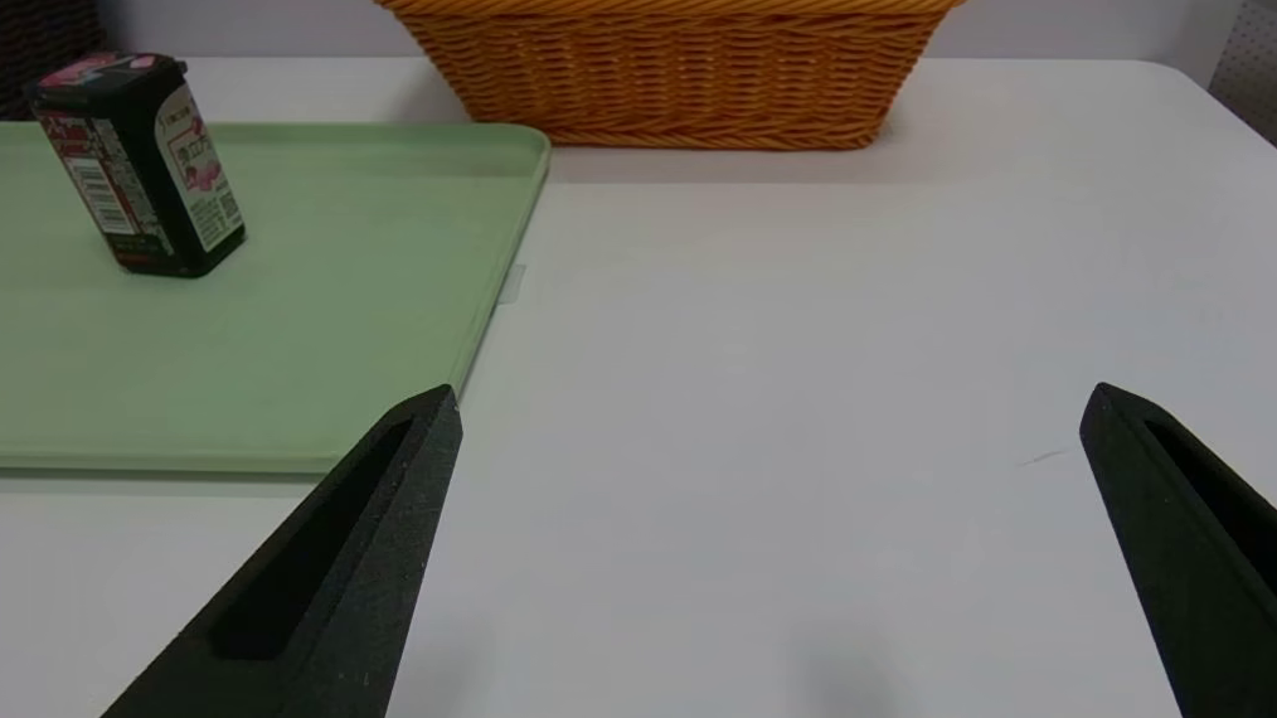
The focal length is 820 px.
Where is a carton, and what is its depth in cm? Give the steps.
Position in the image: (139, 164)
Opposite edges: (79, 192), (211, 140)
Size in pixels = sqrt((211 - 79)**2 + (192 - 140)**2) = 142 px
Real size ~ 5.4 cm
Depth = focal length * real size / size in pixels = 820 * 5.4 / 142 = 31.2 cm
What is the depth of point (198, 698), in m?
0.067
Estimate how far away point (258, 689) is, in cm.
6.8
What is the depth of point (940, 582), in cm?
23.3
